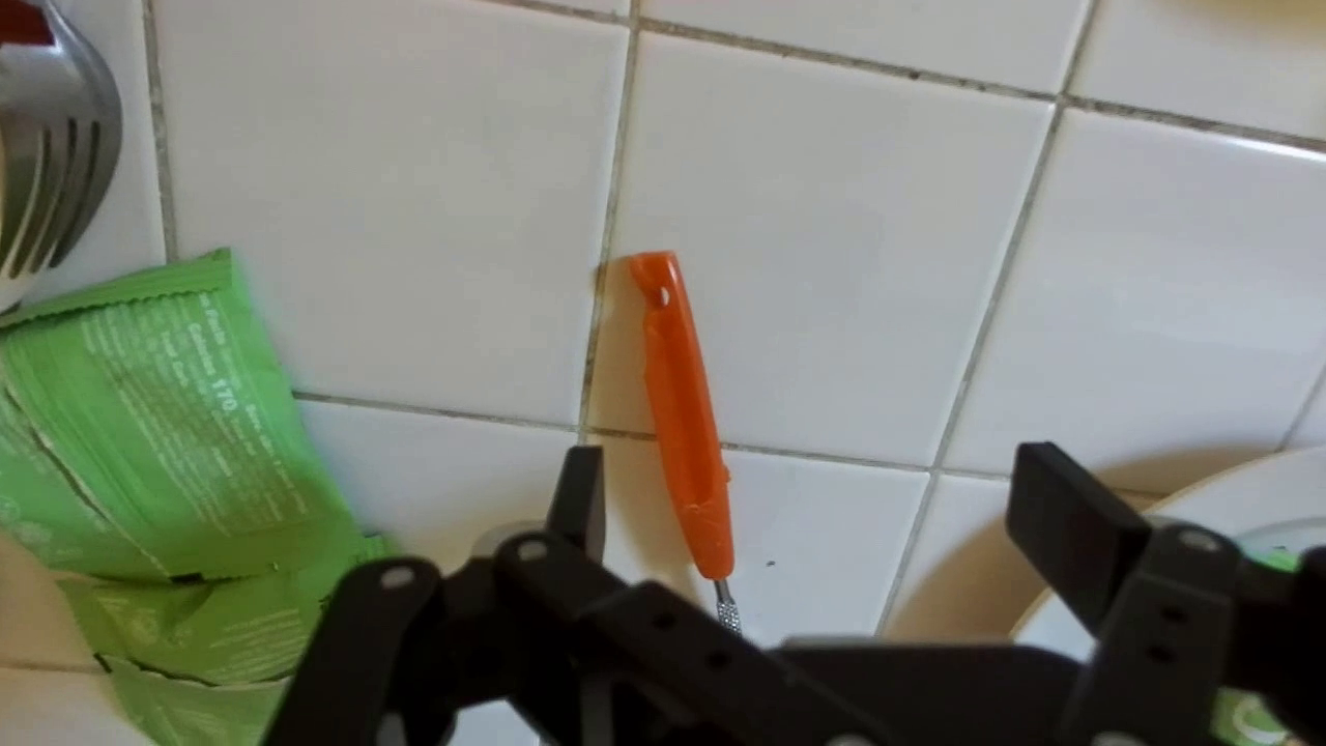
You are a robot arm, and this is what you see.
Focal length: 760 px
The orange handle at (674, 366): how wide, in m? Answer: Around 0.017 metres
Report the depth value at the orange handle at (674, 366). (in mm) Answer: Around 208 millimetres
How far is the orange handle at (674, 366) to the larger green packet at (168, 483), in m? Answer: Around 0.143 metres
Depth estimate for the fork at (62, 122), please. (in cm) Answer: Around 17.6 centimetres
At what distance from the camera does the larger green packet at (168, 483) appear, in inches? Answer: Around 8.2 inches
